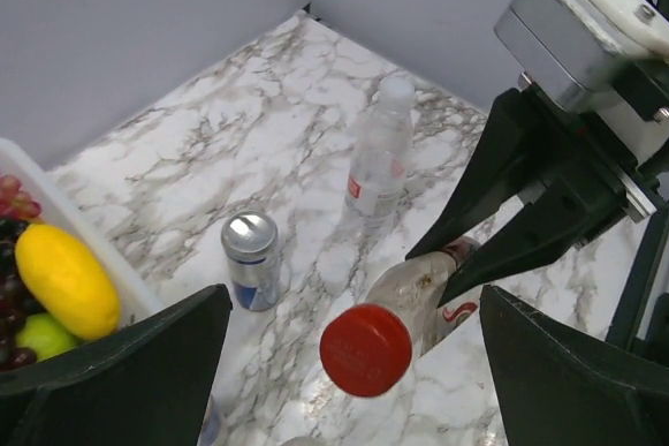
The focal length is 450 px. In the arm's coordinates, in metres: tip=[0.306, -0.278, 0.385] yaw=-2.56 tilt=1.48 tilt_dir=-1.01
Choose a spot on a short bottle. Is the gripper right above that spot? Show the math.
Short bottle: pixel (370, 346)
Going straight down, the gripper lands at: (335, 361)
Offset right in the picture ≈ 0.014 m
Offset up in the picture ≈ 0.003 m
Picture right, in the arm's axes = (cos(yaw), sin(yaw)) = (cos(-2.56), sin(-2.56)) = (-0.836, -0.549)
Picture up, in the arm's axes = (-sin(yaw), cos(yaw)) = (0.549, -0.836)
Move = offset right · picture right + offset up · picture up = 0.014 · (-0.836, -0.549) + 0.003 · (0.549, -0.836) = (-0.010, -0.010) m
Goal = tip + move = (0.306, -0.278) + (-0.010, -0.010) = (0.296, -0.288) m
Length of the move = √((-0.010)² + (-0.010)²) = 0.014 m
Lined up (within 0.02 m)? 0.014 < 0.02, so yes
